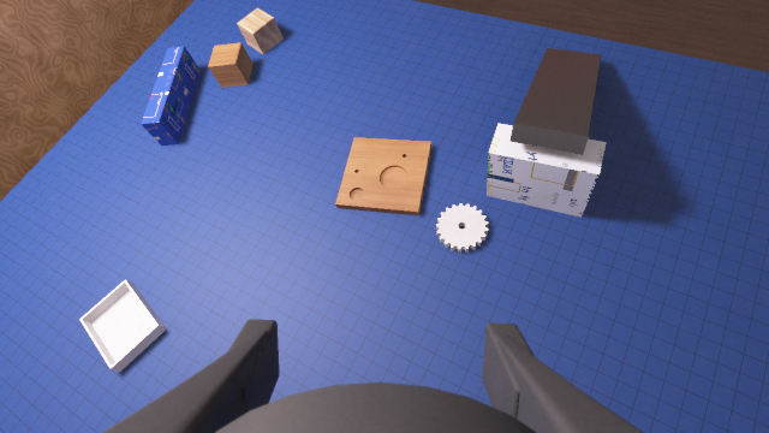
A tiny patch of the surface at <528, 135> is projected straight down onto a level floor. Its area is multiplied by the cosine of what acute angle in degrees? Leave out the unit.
65

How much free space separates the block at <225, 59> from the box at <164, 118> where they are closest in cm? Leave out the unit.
3.7

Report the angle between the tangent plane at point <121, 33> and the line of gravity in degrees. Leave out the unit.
0

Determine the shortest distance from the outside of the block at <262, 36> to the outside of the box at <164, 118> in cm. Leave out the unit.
7.1

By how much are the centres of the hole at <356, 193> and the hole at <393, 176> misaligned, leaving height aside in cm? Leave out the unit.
4.1

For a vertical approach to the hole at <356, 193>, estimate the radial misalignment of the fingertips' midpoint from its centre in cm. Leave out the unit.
22.0

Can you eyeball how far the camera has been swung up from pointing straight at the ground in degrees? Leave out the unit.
30

